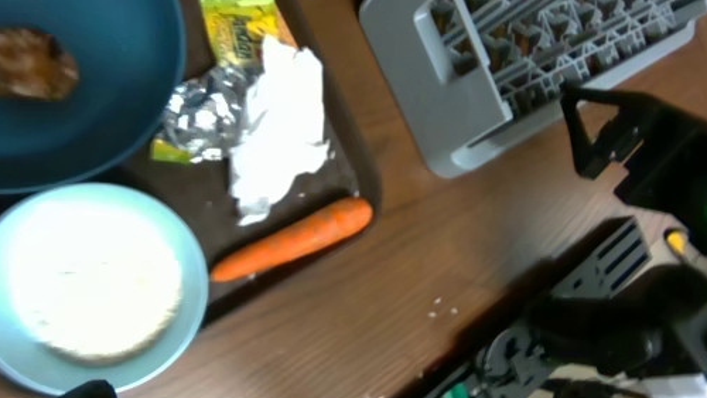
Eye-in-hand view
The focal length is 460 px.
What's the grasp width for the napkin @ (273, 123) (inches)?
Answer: about 2.6 in
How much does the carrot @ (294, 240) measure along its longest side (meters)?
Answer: about 0.131 m
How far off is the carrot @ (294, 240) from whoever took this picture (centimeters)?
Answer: about 33.7 cm
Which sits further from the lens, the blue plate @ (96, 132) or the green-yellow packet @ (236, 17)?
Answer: the green-yellow packet
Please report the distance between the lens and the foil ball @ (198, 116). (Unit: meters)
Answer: about 0.328 m
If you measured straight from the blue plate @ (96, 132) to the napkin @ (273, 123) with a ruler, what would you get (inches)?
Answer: about 4.5 in
